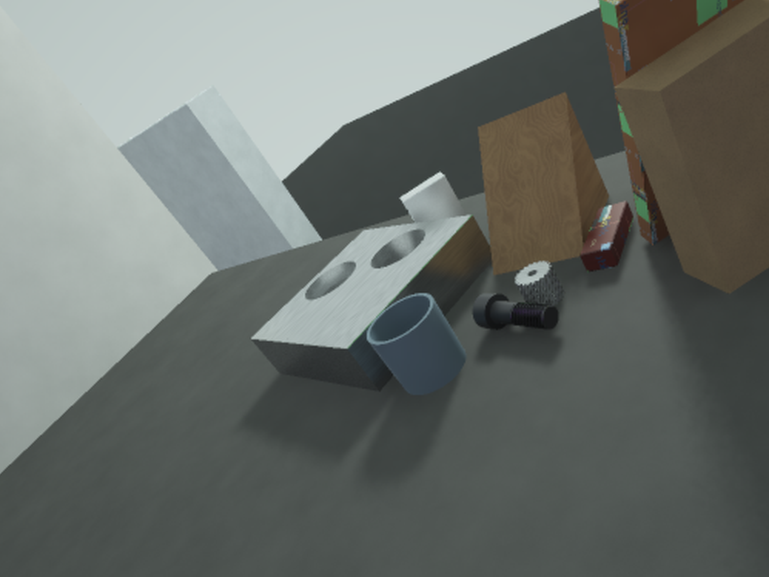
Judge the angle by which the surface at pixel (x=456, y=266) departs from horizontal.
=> 90°
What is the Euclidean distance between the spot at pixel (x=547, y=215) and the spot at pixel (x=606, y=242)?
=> 0.07 m
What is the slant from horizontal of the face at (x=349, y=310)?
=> 0°
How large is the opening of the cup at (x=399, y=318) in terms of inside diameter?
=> 0.05 m
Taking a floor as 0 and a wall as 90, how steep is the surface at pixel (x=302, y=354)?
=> 90°
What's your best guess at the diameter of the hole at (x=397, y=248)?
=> 0.05 m
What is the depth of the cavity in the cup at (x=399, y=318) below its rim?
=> 0.05 m
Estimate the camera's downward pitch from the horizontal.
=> 22°
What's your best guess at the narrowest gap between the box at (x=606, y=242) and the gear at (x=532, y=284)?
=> 0.02 m
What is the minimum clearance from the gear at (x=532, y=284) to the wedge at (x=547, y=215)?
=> 0.03 m
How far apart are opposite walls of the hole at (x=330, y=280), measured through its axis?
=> 0.05 m
